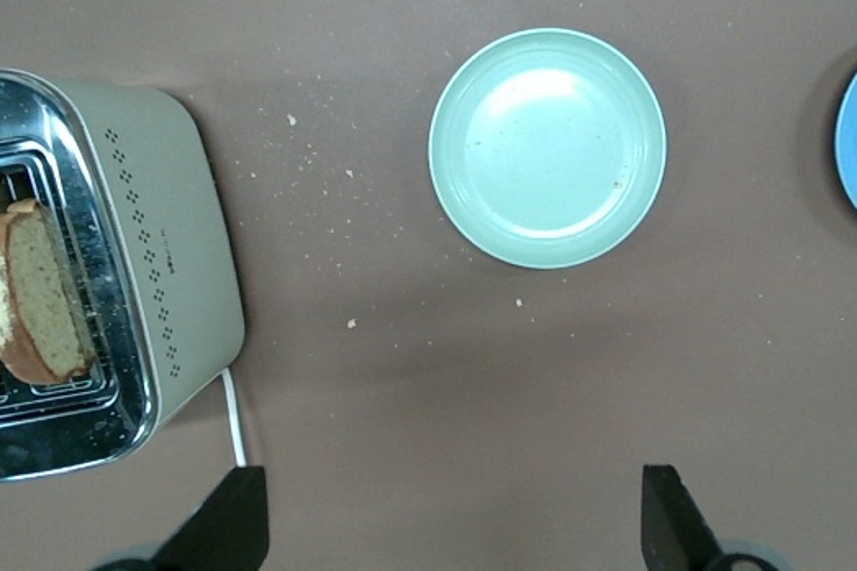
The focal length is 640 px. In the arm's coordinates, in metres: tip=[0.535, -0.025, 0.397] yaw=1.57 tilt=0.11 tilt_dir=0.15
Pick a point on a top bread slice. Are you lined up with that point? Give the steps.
Top bread slice: pixel (23, 284)
Spot straight below the gripper: (477, 225)
Offset right in the picture ≈ -0.241 m
Offset up in the picture ≈ 0.009 m, ignoring height (the point only appears below the landing spot because of the viewpoint)
Picture right, in the arm's axes = (cos(yaw), sin(yaw)) = (cos(1.57), sin(1.57)) = (0.001, 1.000)
Picture up, in the arm's axes = (-sin(yaw), cos(yaw)) = (-1.000, 0.001)
Move = offset right × picture right + offset up × picture up = -0.241 × (0.001, 1.000) + 0.009 × (-1.000, 0.001) = (-0.009, -0.241) m
Target = tip + move = (0.535, -0.025) + (-0.009, -0.241) = (0.526, -0.266) m
Distance to move = √((-0.009)² + (-0.241)²) = 0.241 m
Lined up (within 0.02 m)? 0.241 ≥ 0.02, so no
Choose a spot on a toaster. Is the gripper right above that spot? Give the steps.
Toaster: pixel (110, 156)
Spot straight below the gripper: (477, 225)
Offset right in the picture ≈ -0.220 m
Offset up in the picture ≈ 0.073 m
Picture right, in the arm's axes = (cos(yaw), sin(yaw)) = (cos(1.57), sin(1.57)) = (0.001, 1.000)
Picture up, in the arm's axes = (-sin(yaw), cos(yaw)) = (-1.000, 0.001)
Move = offset right × picture right + offset up × picture up = -0.220 × (0.001, 1.000) + 0.073 × (-1.000, 0.001) = (-0.073, -0.220) m
Target = tip + move = (0.535, -0.025) + (-0.073, -0.220) = (0.462, -0.245) m
Distance to move = √((-0.073)² + (-0.220)²) = 0.232 m
Lined up (within 0.02 m)? 0.232 ≥ 0.02, so no
